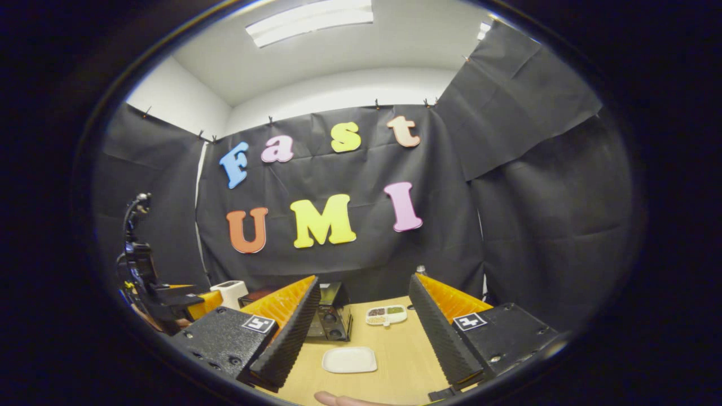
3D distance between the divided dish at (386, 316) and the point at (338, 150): 1059 mm
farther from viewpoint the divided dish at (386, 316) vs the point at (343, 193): The point at (343, 193)
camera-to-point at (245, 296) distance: 456 mm
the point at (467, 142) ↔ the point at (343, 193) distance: 834 mm
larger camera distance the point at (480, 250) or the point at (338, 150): The point at (338, 150)
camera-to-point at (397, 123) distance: 1144 mm
